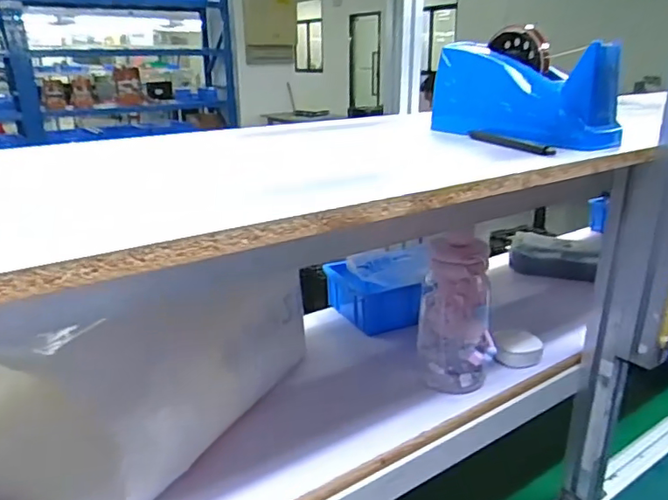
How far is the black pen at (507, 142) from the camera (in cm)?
58.1
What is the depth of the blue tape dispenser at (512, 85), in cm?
63.2
